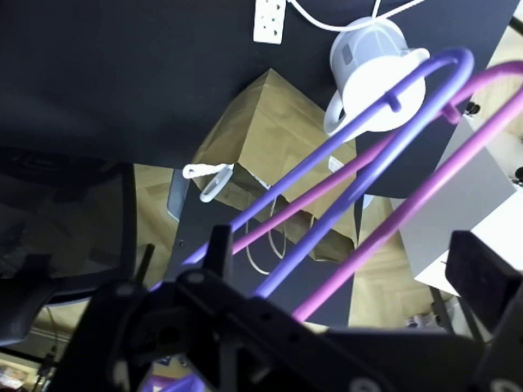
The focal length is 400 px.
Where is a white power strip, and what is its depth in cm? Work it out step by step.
Pixel: (267, 25)
Opposite edges: (254, 20), (283, 22)
Size in pixels = √((283 - 254)² + (22 - 20)²) = 29 px
Actual size ≈ 5.0 cm
Distance from the camera = focal length × actual size / size in pixels = 400 × 5.0 / 29 = 69.0 cm
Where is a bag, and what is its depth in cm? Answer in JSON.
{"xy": [267, 134], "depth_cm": 64.8}
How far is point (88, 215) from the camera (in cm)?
97.9
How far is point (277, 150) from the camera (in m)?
0.642
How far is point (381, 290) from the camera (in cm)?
235.9
